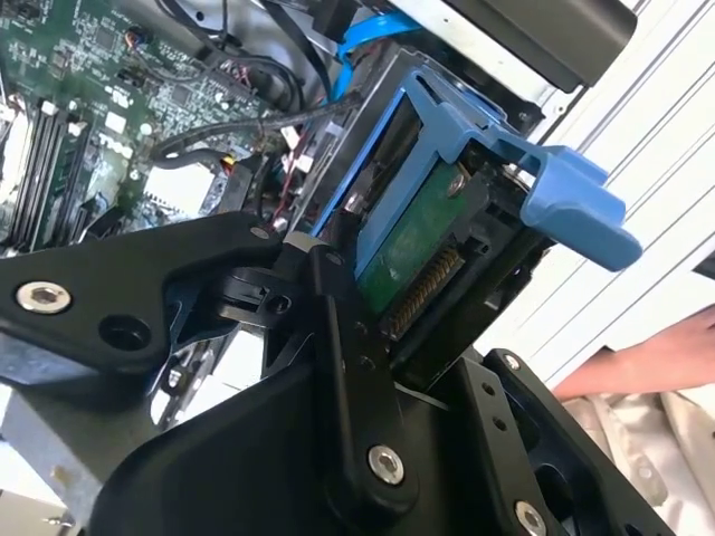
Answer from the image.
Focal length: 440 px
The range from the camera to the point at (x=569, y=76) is 17.9 cm.
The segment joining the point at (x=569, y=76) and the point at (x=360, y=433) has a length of 17.5 cm.
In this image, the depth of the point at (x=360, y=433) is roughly 6.8 cm.
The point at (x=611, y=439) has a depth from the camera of 60.3 cm.
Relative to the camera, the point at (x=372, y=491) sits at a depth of 6.0 cm.
